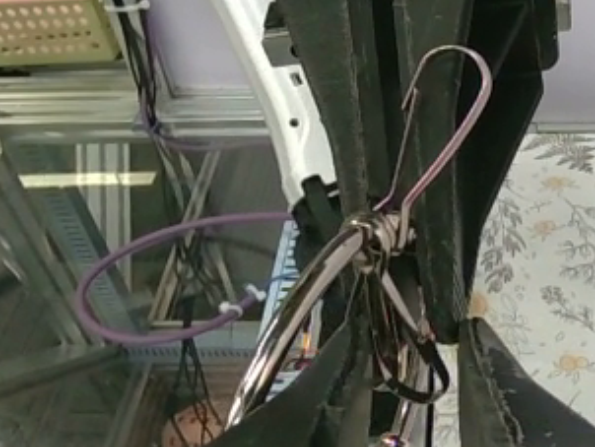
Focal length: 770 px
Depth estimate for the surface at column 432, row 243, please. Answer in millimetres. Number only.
141
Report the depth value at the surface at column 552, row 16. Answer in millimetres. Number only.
170
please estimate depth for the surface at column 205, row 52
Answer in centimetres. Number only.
79.7
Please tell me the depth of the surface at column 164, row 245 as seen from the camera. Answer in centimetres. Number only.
68.3
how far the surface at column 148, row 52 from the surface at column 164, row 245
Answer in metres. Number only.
0.217
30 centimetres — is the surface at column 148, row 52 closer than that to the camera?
No.
